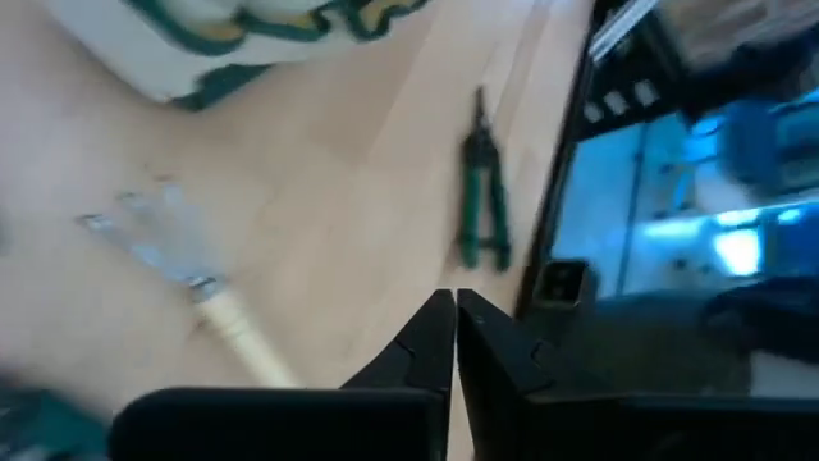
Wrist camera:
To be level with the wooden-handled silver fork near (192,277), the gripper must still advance 3.9 inches.
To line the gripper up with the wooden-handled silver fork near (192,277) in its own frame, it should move 5.0 inches left and 1.6 inches down.
